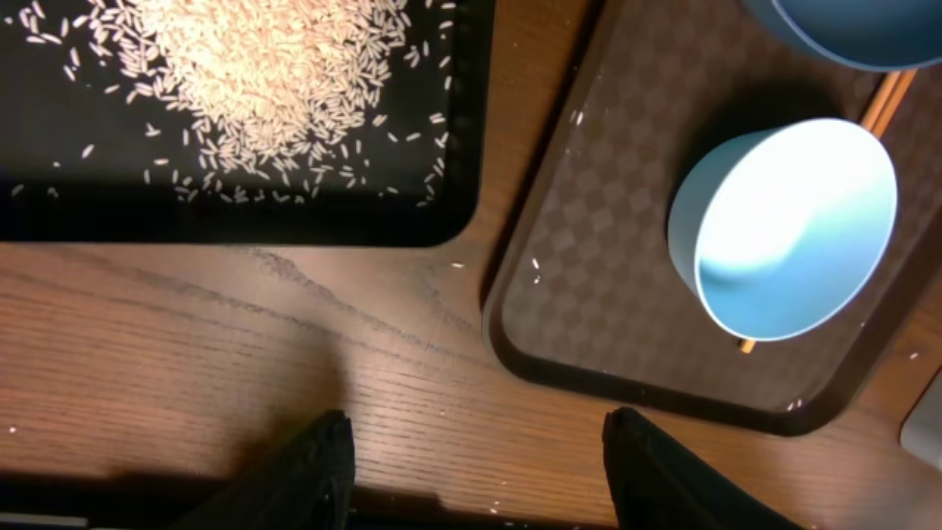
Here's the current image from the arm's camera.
Operator: Distance, please: fingertips to the black tray at [61, 115].
Robot: About 0.229 m
Operator: Need the left-right offset of the light-blue bowl at [783, 211] wrt the fingertips.
Robot: Right: 0.187 m
Operator: Say the depth of the light-blue bowl at [783, 211].
Robot: About 0.286 m
